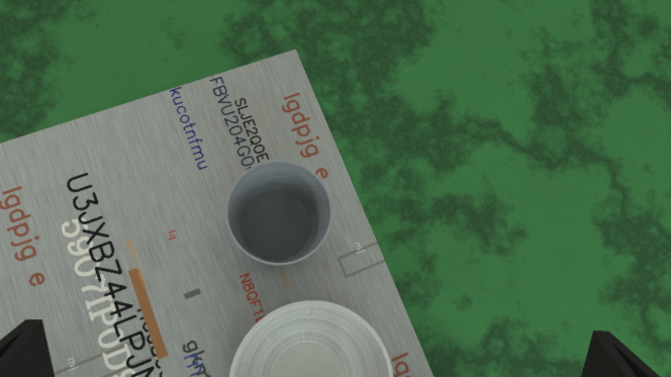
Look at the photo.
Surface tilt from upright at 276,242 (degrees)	90°
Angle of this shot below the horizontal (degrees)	75°
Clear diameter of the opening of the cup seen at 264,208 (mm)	60 mm
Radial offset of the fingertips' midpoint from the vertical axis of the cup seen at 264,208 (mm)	67 mm
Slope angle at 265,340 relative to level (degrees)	46°
